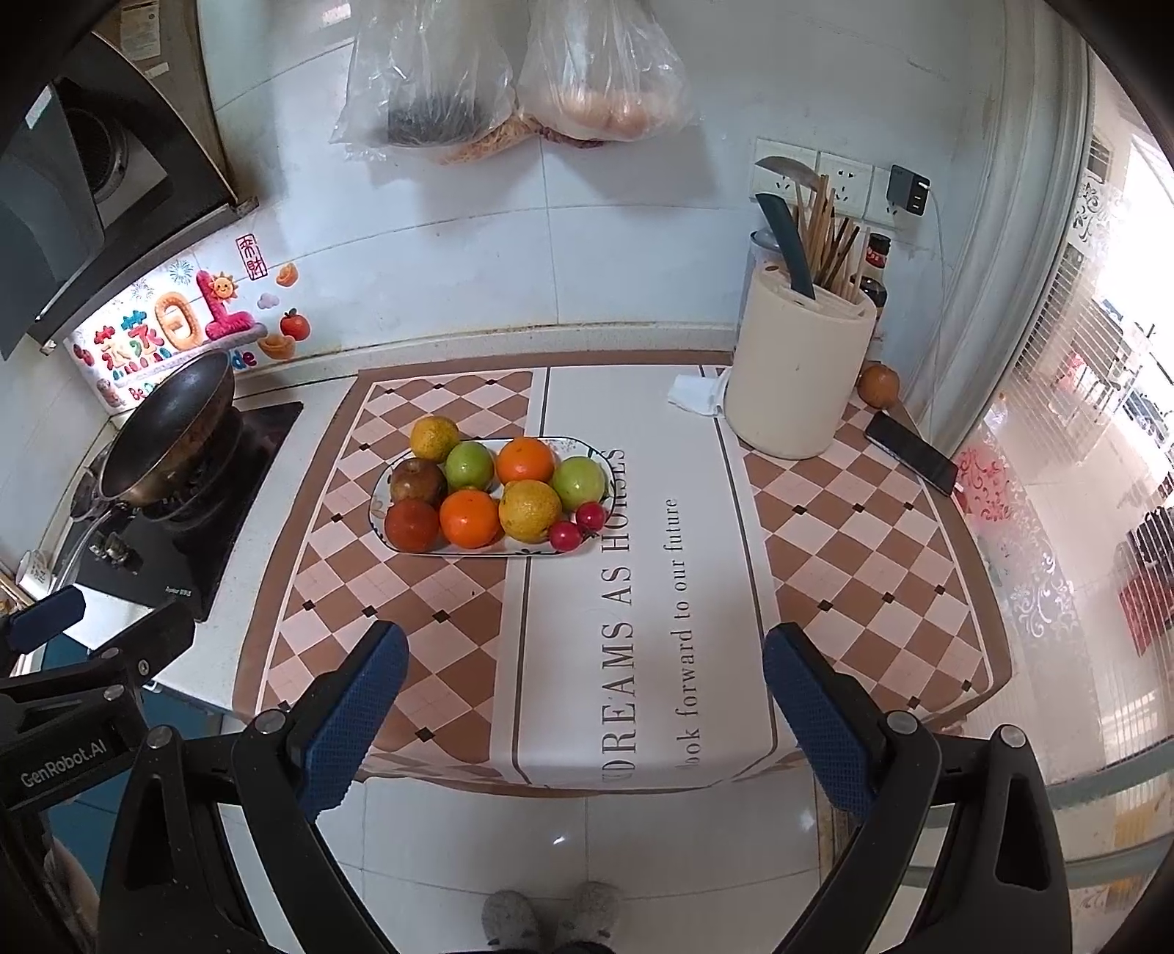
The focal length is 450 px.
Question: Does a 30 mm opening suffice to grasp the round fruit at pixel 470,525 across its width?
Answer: no

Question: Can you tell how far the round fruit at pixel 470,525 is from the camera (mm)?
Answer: ~428 mm

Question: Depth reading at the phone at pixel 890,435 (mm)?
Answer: ~533 mm

